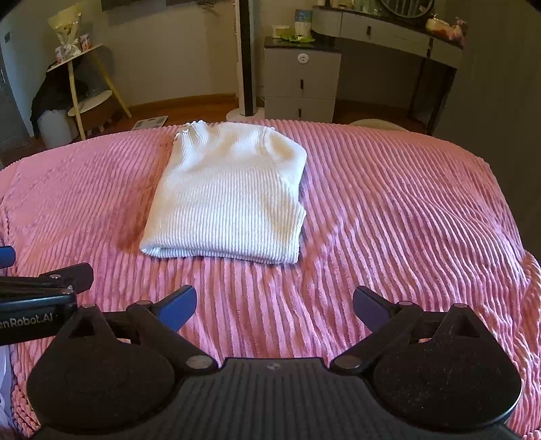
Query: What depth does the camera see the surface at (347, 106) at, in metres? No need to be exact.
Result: Looks like 1.68 metres.
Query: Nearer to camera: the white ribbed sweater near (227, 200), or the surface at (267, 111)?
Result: The white ribbed sweater near (227, 200) is closer to the camera.
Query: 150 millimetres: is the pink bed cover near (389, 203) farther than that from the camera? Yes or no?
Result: Yes
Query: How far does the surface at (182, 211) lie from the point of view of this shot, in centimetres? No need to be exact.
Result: Roughly 29 centimetres.
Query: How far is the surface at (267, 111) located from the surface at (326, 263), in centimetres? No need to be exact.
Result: Somewhere around 127 centimetres.
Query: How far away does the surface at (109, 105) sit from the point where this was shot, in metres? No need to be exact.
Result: Around 1.47 metres.
